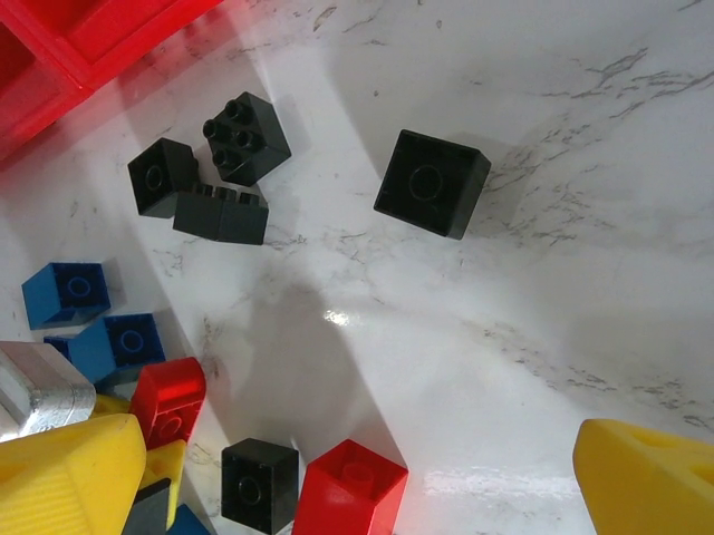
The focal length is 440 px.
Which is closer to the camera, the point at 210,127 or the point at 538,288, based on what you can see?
the point at 538,288

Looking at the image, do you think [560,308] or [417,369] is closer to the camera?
[560,308]

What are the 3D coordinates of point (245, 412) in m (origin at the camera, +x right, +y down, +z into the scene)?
(-0.058, 0.074, 0.229)

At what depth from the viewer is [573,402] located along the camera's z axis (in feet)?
0.506

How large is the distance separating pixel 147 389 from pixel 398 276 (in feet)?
0.459

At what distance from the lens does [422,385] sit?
182 millimetres

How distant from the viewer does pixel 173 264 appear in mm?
257

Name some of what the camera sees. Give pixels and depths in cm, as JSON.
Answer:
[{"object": "red lego", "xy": [350, 487], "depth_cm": 16.4}, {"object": "black lego", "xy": [259, 483], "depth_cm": 19.6}]

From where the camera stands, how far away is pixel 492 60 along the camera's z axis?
169 mm

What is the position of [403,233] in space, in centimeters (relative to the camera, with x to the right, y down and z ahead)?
(2.0, -1.6, 18.7)

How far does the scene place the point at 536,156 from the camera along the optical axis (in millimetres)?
161

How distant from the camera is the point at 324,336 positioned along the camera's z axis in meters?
0.206

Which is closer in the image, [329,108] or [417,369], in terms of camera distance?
[417,369]

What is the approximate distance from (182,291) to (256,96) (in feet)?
0.385

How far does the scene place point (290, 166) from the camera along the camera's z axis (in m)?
0.216

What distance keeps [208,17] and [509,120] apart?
0.184 m

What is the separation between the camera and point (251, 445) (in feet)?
0.695

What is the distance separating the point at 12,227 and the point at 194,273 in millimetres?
217
